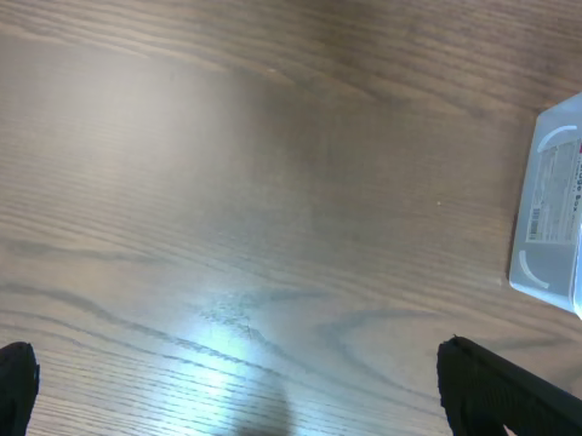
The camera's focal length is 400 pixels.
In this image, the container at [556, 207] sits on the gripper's right.
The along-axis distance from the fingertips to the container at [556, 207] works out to 0.190 metres.
